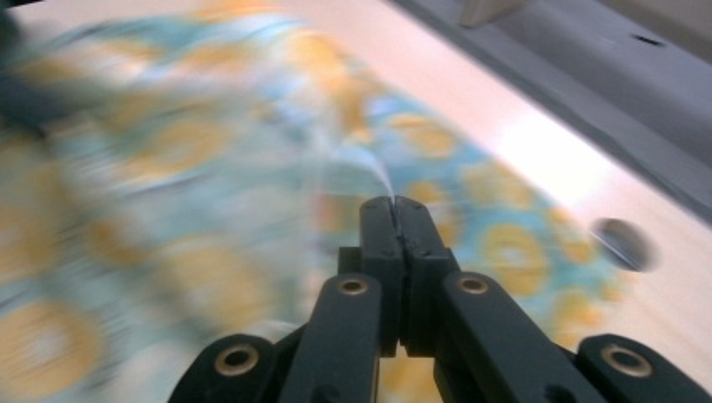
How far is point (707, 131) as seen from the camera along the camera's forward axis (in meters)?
1.408

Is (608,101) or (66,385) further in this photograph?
(608,101)

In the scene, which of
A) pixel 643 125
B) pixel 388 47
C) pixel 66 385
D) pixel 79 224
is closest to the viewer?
pixel 66 385

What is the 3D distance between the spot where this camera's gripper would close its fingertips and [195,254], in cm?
13.9

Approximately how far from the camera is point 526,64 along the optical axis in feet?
4.948

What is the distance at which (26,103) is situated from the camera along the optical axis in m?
0.239

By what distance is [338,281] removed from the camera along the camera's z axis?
0.236 ft

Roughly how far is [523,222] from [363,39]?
0.891 feet

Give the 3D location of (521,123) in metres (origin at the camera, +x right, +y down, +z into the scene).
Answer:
(0.167, -0.079, 0.367)

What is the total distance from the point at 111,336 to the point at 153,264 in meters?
0.042

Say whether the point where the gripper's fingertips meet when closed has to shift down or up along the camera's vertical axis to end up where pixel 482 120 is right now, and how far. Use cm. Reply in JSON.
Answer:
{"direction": "up", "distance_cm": 8.7}

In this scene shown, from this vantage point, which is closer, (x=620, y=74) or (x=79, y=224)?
(x=79, y=224)

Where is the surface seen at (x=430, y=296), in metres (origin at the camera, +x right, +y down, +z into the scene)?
(0.016, 0.020, 0.077)

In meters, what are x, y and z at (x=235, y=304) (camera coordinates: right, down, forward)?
(-0.063, 0.055, 0.193)

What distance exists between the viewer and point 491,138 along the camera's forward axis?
1.145ft

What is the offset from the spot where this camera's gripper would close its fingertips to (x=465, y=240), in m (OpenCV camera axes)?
(0.063, 0.019, 0.124)

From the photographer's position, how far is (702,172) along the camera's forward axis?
4.194 ft

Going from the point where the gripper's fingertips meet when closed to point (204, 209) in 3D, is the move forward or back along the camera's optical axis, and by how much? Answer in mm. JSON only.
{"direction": "forward", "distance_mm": 105}

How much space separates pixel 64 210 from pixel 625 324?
1.261 feet

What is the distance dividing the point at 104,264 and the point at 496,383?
9.10 inches

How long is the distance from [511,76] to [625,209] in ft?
4.252

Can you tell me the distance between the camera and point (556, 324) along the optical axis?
0.224 meters

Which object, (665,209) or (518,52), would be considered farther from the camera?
(518,52)

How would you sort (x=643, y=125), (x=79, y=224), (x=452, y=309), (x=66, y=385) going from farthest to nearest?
(x=643, y=125)
(x=79, y=224)
(x=66, y=385)
(x=452, y=309)

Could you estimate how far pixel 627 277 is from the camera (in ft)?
0.933

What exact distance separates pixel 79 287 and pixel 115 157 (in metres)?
0.081

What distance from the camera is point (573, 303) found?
232mm
